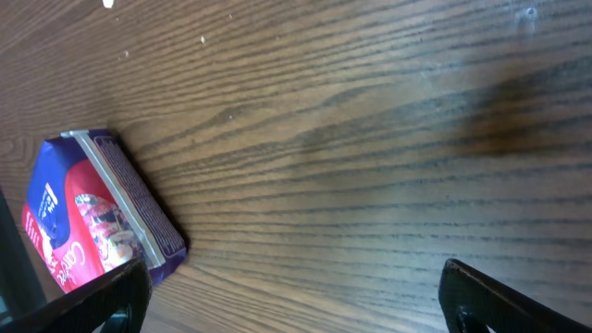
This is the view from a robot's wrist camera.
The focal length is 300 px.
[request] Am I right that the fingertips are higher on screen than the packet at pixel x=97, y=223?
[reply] No
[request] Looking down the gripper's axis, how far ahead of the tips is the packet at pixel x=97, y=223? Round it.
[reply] 9 cm
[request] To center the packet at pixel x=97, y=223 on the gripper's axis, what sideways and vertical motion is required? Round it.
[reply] Left 13 cm, down 5 cm
